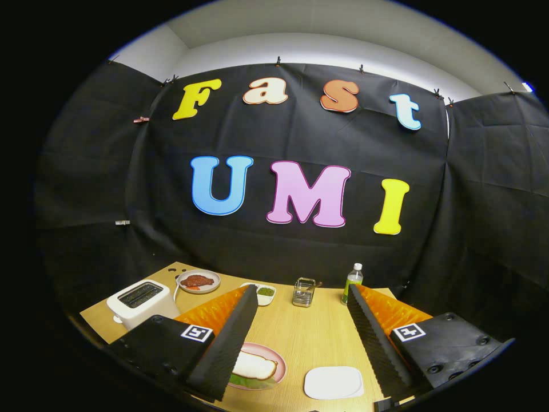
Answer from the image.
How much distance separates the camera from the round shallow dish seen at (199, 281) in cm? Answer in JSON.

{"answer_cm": 72.6}

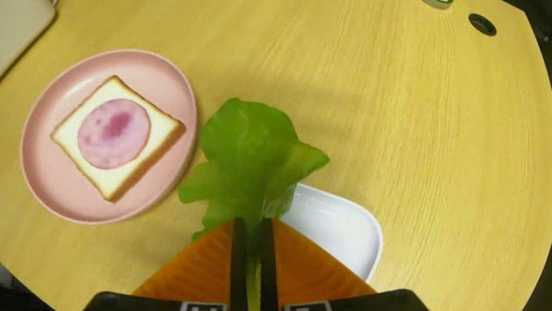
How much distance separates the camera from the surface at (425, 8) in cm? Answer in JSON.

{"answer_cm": 35.6}

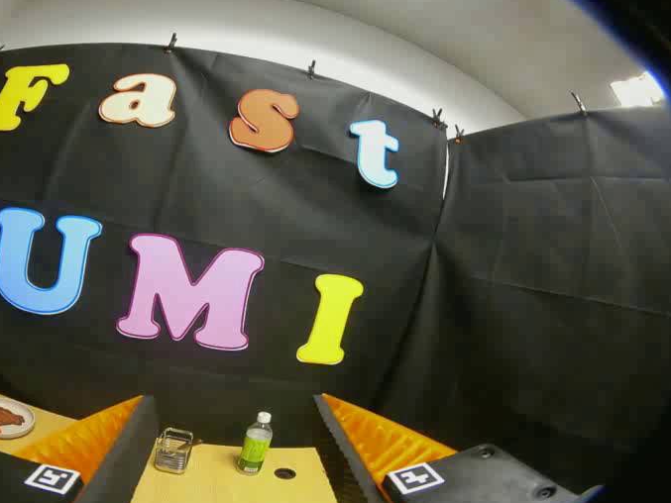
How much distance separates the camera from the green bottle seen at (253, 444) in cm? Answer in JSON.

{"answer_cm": 56.7}

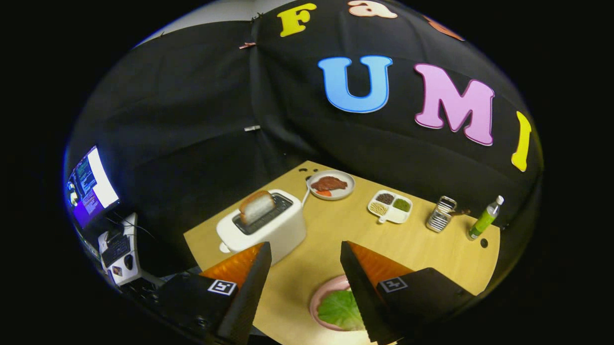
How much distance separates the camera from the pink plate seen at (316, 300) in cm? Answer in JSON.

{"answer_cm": 25.0}

